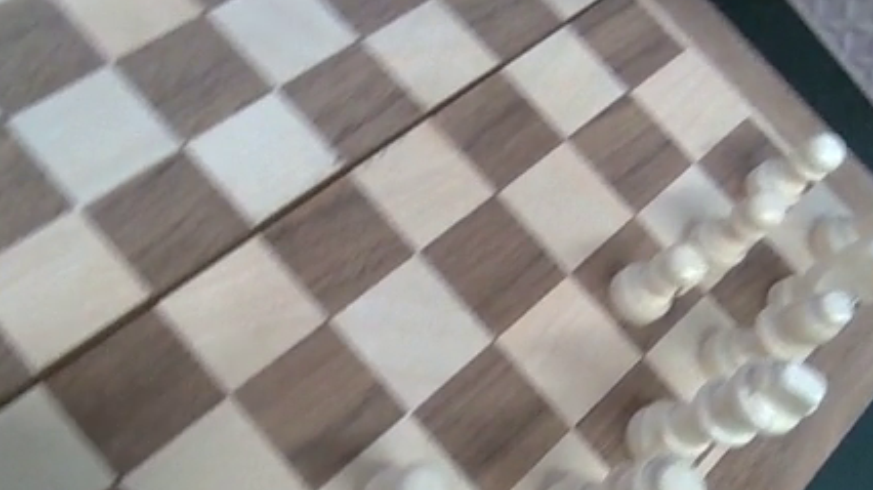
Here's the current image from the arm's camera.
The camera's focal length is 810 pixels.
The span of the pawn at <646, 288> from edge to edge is 1.3 cm.
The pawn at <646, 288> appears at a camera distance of 20.6 cm.
